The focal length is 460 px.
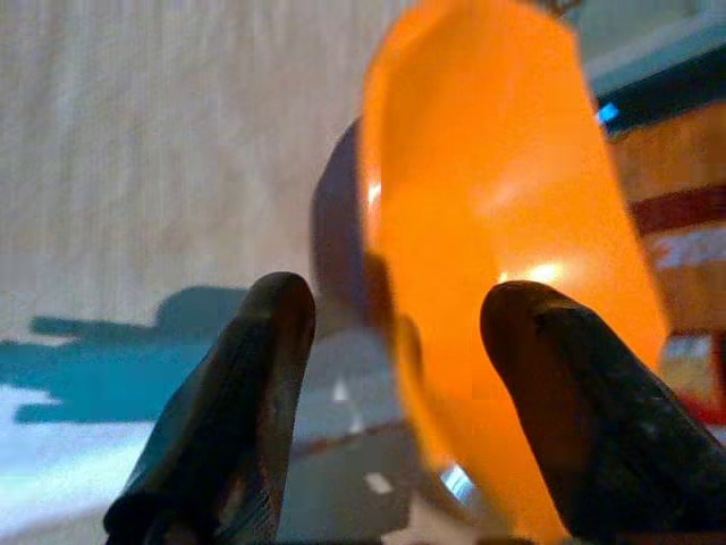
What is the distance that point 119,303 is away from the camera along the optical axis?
126mm

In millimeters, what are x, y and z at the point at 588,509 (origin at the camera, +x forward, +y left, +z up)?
(68, -33, -36)

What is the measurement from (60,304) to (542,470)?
0.387ft

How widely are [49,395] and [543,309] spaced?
4.50 inches

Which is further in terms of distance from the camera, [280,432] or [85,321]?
[85,321]

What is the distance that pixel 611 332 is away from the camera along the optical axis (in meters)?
0.074

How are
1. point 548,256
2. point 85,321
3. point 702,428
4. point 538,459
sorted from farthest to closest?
point 548,256 > point 85,321 > point 538,459 > point 702,428

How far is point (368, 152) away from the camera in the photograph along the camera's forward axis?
13.6 centimetres

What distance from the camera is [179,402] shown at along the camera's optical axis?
6.4 cm

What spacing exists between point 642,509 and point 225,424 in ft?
0.175

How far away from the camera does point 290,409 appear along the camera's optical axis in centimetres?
8.3

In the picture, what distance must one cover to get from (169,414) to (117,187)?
0.093 metres

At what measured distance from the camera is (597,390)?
0.064 meters

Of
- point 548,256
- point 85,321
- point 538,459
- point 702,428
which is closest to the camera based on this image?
point 702,428

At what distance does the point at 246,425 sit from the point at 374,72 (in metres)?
0.115

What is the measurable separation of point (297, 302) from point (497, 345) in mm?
44

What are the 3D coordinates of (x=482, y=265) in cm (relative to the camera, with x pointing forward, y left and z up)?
(24.0, -6.2, 0.1)

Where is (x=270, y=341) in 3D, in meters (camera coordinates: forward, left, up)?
(0.072, 0.015, -0.012)

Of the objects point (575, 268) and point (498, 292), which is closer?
point (498, 292)

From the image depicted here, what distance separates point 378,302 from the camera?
132 mm

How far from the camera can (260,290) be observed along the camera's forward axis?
3.63 inches

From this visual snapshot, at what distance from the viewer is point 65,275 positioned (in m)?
0.119

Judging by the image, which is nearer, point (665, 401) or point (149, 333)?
point (665, 401)
